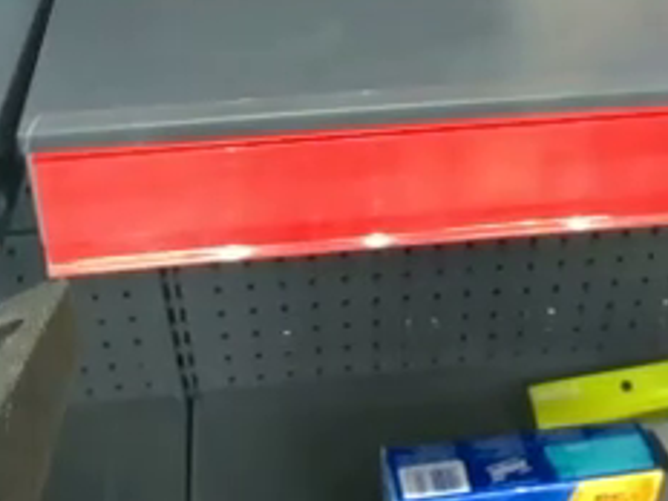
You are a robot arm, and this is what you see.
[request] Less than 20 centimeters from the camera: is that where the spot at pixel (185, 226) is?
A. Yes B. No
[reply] B
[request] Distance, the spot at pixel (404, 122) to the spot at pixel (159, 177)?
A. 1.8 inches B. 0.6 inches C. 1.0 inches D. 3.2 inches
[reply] D
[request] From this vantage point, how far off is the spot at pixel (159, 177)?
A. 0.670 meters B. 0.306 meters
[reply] B
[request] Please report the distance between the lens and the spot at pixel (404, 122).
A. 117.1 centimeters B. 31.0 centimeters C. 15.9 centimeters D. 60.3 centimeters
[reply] B
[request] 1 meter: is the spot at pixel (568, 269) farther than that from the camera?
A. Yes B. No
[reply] B
